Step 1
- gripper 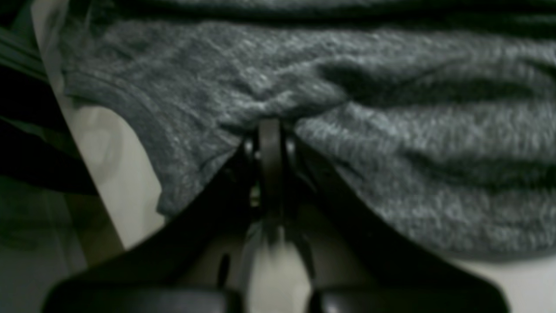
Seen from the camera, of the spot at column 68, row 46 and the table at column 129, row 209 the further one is the spot at column 68, row 46.
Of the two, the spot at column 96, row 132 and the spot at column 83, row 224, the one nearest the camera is the spot at column 96, row 132.
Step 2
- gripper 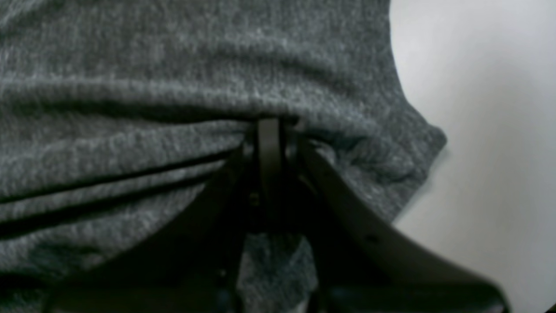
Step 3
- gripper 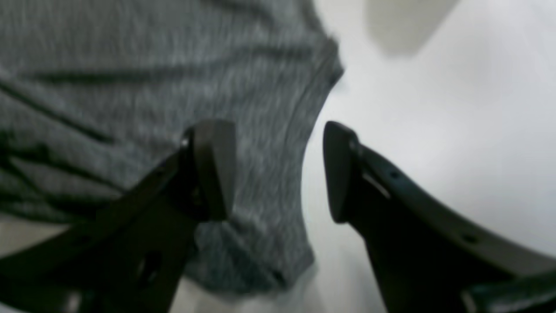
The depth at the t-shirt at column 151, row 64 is 16.9 cm.
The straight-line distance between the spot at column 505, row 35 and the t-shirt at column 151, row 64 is 38.3 cm.
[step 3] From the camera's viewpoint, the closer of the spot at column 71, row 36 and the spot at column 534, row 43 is the spot at column 71, row 36.
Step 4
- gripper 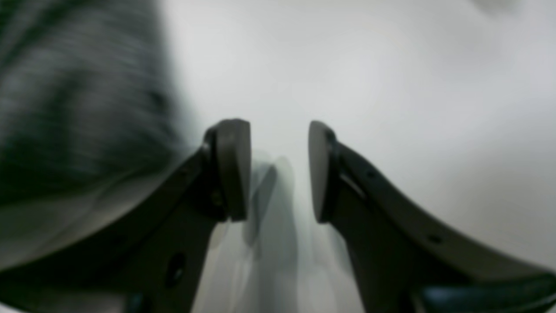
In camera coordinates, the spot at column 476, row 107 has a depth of 14.4 cm.
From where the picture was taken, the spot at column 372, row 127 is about 13.6 cm away.
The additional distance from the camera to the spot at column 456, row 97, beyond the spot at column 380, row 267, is 7.8 cm.
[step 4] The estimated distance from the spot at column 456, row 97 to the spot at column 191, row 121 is 15.6 cm.
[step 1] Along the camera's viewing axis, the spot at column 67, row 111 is 25.4 cm out.
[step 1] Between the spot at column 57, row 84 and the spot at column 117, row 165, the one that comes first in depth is the spot at column 117, row 165.
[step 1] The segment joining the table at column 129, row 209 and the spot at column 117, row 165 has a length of 4.3 cm.
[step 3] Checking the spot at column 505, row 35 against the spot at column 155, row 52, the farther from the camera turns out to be the spot at column 505, row 35.
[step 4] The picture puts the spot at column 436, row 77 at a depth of 14.5 cm.
